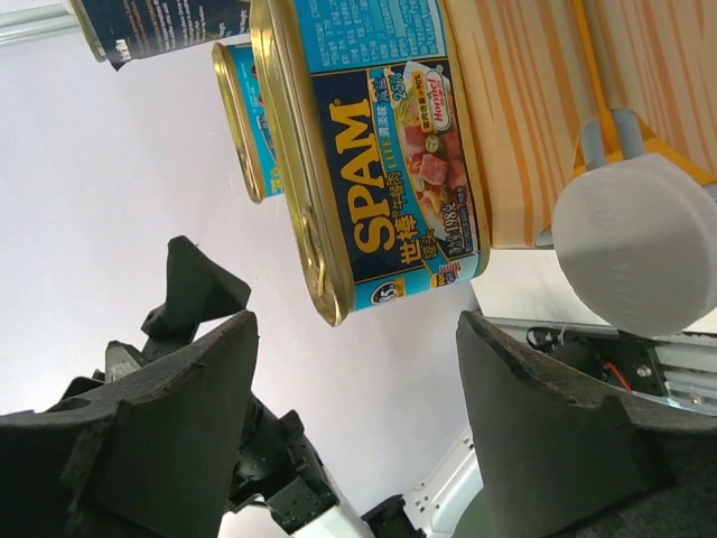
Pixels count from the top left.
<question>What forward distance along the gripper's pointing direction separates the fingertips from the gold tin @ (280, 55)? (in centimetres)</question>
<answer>Roughly 4 centimetres.</answer>
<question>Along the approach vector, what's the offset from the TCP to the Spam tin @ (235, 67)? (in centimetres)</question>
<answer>Roughly 19 centimetres.</answer>
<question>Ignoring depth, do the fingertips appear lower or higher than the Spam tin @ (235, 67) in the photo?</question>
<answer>Lower.</answer>
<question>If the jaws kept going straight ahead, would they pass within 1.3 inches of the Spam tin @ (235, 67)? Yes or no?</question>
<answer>No.</answer>
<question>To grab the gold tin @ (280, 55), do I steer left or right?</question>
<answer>Left.</answer>
